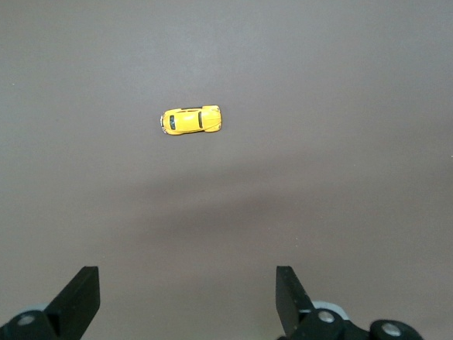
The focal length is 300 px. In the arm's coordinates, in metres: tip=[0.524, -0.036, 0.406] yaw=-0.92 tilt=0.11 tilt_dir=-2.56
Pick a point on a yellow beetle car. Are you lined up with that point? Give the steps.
Yellow beetle car: pixel (190, 119)
Where the gripper would land: (203, 146)
Error right in the picture ≈ -0.021 m
Error up in the picture ≈ 0.054 m
Picture right, in the arm's axes = (cos(yaw), sin(yaw)) = (cos(-0.92), sin(-0.92)) = (0.606, -0.796)
Picture up, in the arm's axes = (-sin(yaw), cos(yaw)) = (0.796, 0.606)
Move = error right * picture right + error up * picture up = -0.021 * (0.606, -0.796) + 0.054 * (0.796, 0.606) = (0.030, 0.049) m
Goal = tip + move = (0.524, -0.036) + (0.030, 0.049) = (0.554, 0.013) m
Length of the move = sqrt(0.030^2 + 0.049^2) = 0.057 m
Lined up (within 0.02 m)? 0.057 >= 0.02, so no
